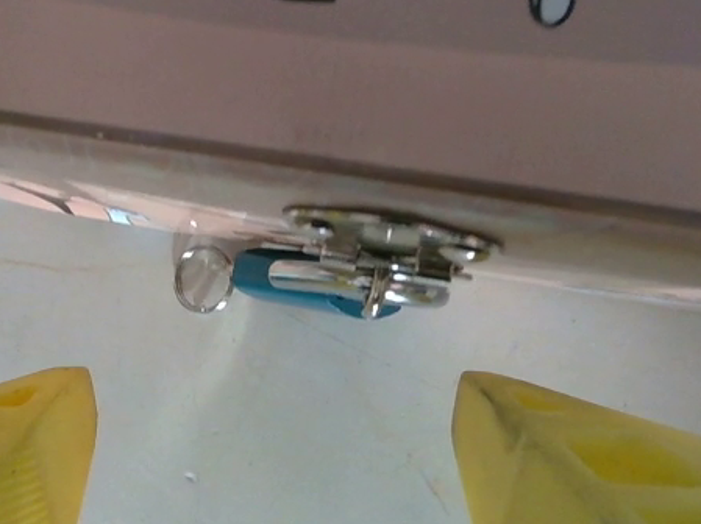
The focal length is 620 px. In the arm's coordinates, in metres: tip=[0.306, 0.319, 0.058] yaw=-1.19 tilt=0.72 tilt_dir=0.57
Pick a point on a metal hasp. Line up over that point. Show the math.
Metal hasp: pixel (380, 258)
Where the gripper would land: (307, 378)
Gap right in the picture ≈ 0.017 m
Gap up in the picture ≈ 0.020 m
Picture right, in the arm's axes = (cos(yaw), sin(yaw)) = (cos(-1.19), sin(-1.19)) = (0.372, -0.928)
Picture up, in the arm's axes = (-sin(yaw), cos(yaw)) = (0.928, 0.372)
Move = gap right · picture right + gap up · picture up = 0.017 · (0.372, -0.928) + 0.020 · (0.928, 0.372) = (0.025, -0.008) m
New position = tip + move = (0.306, 0.319) + (0.025, -0.008) = (0.331, 0.311) m
Distance to move = √(0.025² + (-0.008)²) = 0.026 m
Lined up already (within 0.02 m)? 0.026 ≥ 0.02, so no
